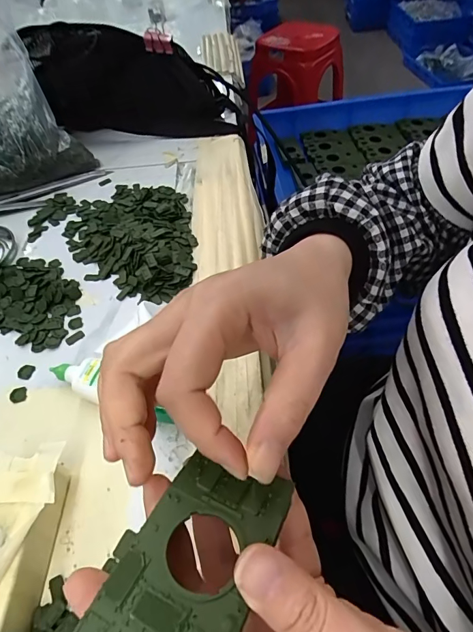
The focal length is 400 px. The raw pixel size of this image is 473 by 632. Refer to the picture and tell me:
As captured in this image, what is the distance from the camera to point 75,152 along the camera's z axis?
449 millimetres

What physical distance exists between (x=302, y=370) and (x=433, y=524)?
0.585 ft

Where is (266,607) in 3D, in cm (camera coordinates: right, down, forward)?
(0.9, 9.3, 12.7)

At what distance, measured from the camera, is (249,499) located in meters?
0.156

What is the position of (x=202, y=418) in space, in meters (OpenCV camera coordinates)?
(-0.013, 0.038, 0.146)

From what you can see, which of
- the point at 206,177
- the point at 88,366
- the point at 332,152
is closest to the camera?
the point at 88,366

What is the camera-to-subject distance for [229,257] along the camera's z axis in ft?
1.136

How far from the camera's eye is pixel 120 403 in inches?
6.25

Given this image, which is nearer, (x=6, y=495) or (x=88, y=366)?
(x=6, y=495)

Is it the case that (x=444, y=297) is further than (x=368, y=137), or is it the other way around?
(x=368, y=137)

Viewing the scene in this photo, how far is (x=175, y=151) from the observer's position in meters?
0.484

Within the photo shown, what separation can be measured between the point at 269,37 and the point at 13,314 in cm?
185.9

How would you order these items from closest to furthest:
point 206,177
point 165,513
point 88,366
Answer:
point 165,513 < point 88,366 < point 206,177

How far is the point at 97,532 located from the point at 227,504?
0.109 m

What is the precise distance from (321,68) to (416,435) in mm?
1719

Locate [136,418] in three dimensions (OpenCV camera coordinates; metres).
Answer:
(-0.040, 0.041, 0.160)

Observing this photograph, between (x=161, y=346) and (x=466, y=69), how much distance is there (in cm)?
275.5

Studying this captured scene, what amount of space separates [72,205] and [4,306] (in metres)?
0.146

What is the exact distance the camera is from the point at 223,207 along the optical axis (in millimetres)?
396

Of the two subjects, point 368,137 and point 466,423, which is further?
point 368,137

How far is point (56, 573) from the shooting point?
0.209 m

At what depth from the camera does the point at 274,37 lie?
67.28 inches

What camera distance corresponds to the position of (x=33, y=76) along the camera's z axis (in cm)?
40.8
